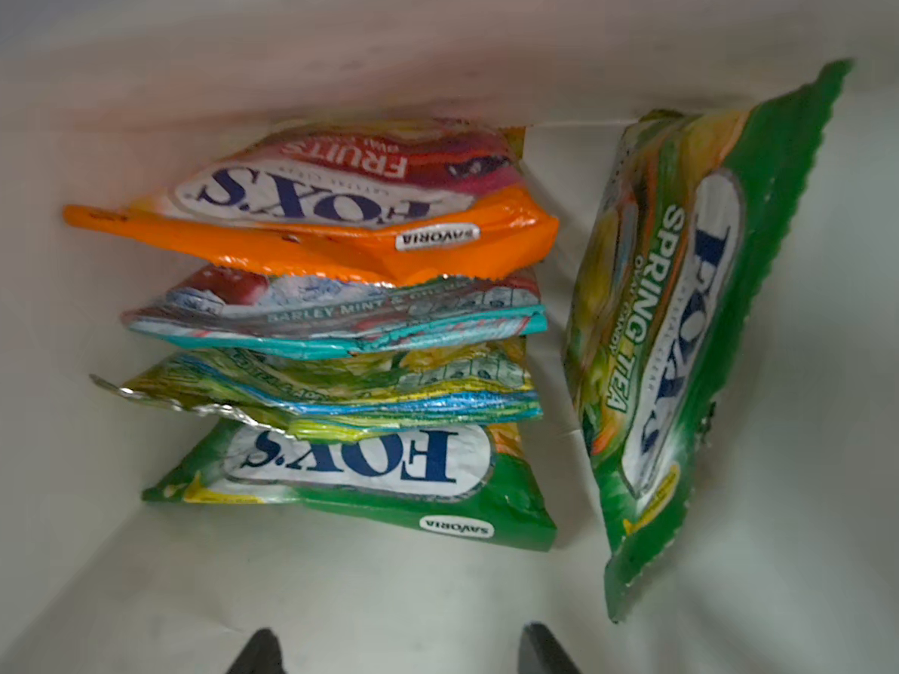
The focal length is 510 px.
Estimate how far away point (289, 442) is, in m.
0.192
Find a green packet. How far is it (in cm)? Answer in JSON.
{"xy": [449, 482], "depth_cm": 18.0}
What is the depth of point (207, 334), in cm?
17.2
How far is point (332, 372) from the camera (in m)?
0.184
